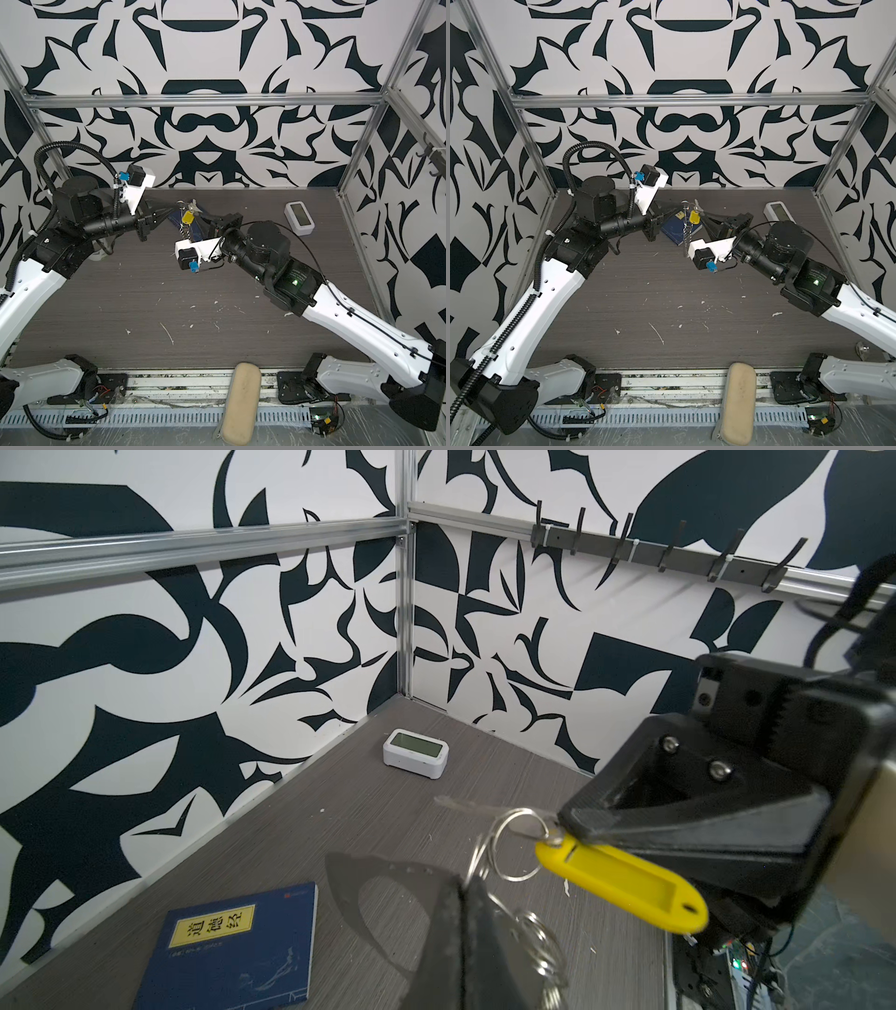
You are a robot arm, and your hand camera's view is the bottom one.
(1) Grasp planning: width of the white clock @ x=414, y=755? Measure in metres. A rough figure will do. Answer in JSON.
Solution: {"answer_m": 0.08}
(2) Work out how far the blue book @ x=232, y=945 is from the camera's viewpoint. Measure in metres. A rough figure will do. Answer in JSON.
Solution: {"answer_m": 0.40}
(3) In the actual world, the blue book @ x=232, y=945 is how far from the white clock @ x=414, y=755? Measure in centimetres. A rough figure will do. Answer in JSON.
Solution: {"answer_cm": 39}
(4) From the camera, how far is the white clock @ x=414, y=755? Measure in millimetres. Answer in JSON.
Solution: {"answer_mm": 670}
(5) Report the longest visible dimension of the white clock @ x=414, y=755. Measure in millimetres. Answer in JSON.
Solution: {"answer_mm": 145}
